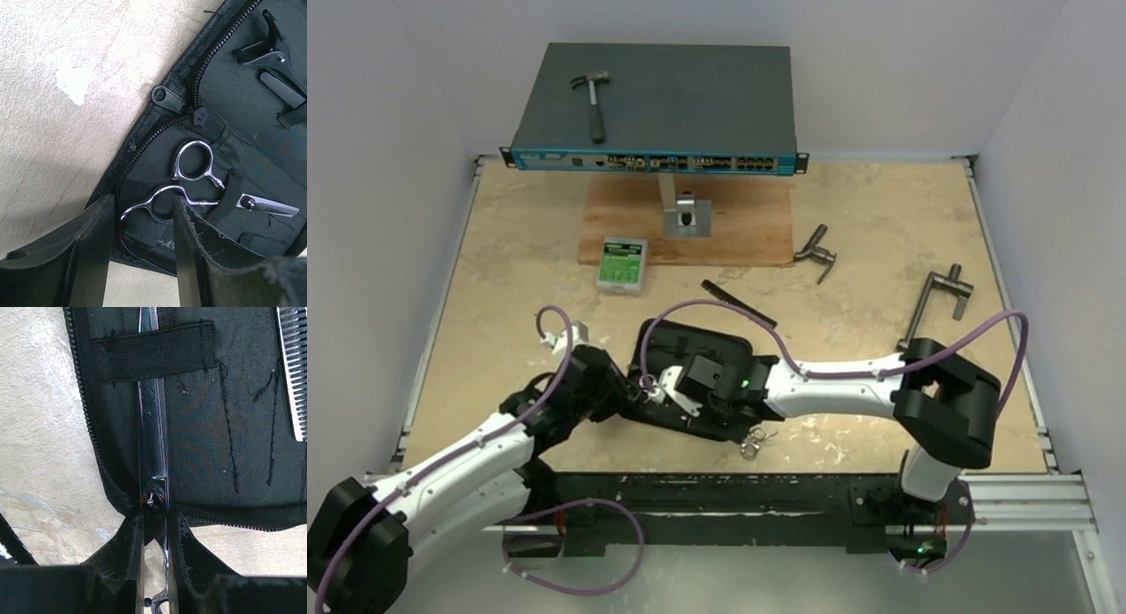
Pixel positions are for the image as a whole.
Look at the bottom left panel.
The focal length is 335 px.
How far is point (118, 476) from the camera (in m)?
0.142
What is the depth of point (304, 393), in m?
0.123
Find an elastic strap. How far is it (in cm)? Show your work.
Pixel: (157, 350)
Opposite edges: (107, 361), (214, 343)
Span in the image = √((214 - 107)² + (361 - 343)²) = 109 px
Real span ≈ 3.8 cm
Distance = focal length · real span / span in the image = 335 · 3.8 / 109 = 11.7 cm
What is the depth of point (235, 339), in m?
0.115
